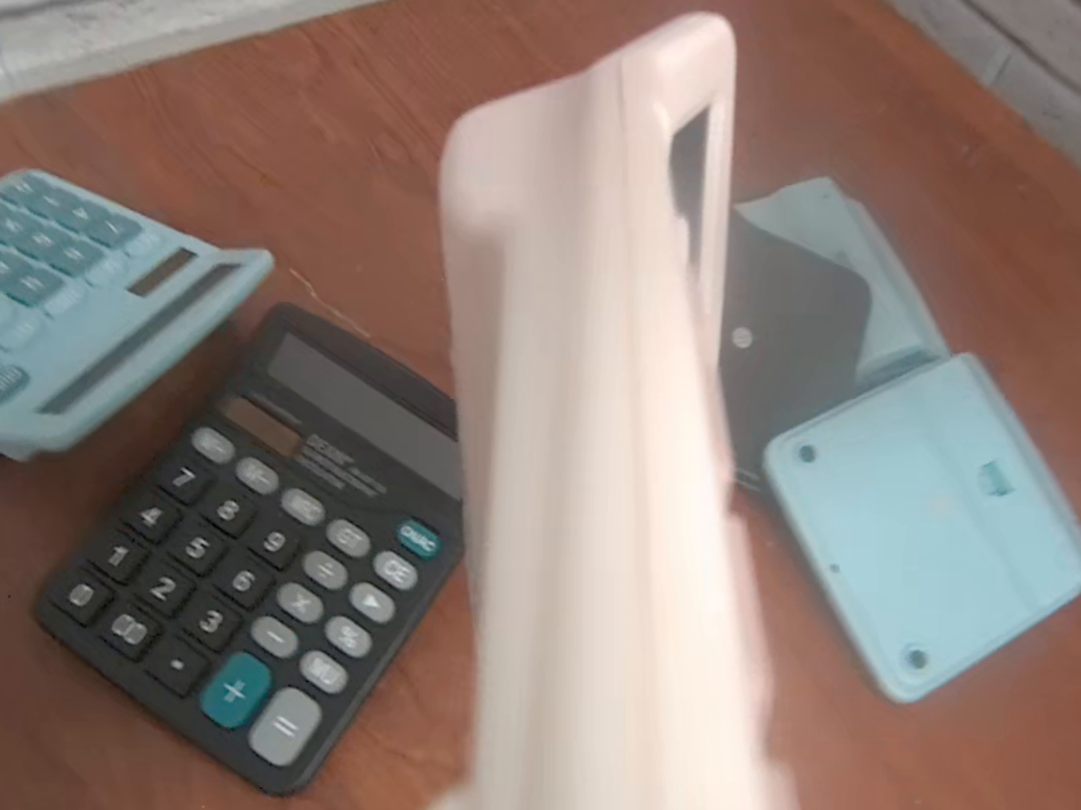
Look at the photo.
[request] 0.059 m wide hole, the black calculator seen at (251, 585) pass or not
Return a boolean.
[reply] false
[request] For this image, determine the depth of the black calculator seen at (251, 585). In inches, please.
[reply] The black calculator seen at (251, 585) sits about 13 in away.
